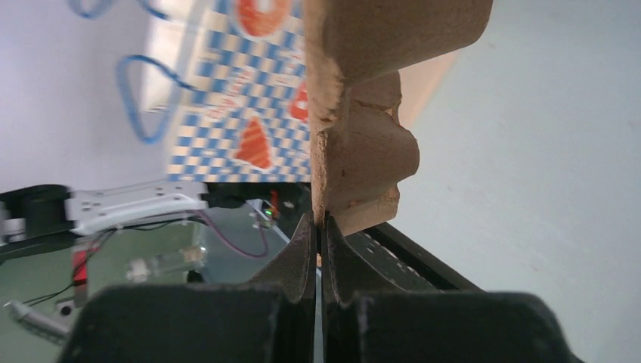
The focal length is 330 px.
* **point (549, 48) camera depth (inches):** 12.1
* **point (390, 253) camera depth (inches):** 18.2
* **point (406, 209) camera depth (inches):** 17.2
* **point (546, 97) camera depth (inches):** 12.2
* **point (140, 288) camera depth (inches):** 1.3
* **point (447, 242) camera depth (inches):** 15.7
